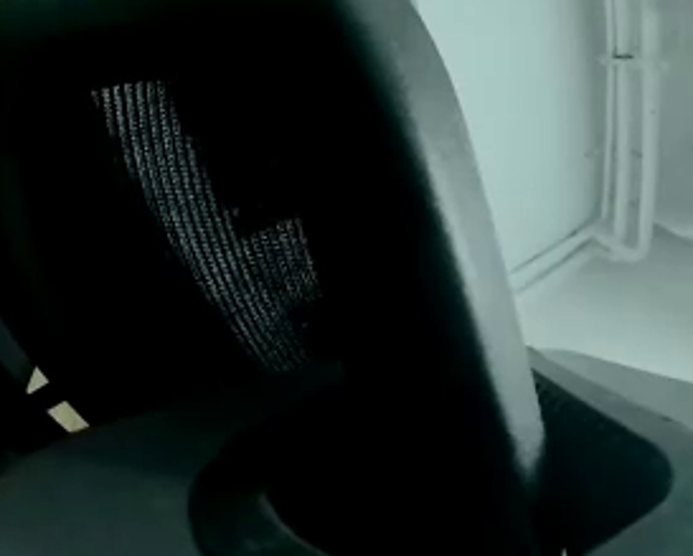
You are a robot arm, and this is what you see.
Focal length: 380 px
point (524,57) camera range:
1.49 metres.
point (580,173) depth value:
2.00 metres.
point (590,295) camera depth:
2.22 metres.
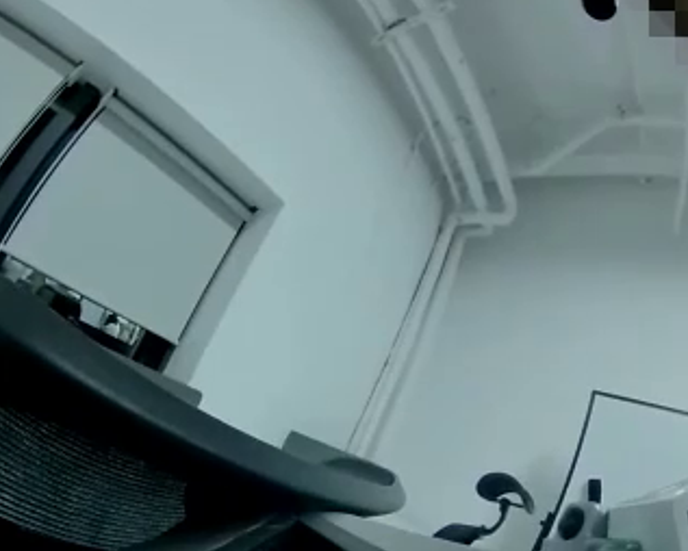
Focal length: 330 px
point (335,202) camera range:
1.47 metres.
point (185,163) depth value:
1.12 metres.
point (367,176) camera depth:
1.65 metres.
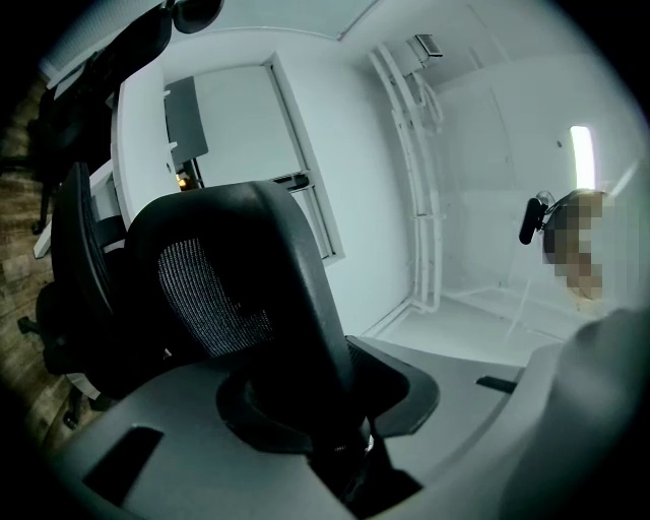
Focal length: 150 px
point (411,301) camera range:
2.02 metres.
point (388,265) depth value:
1.74 metres.
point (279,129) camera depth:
1.03 metres.
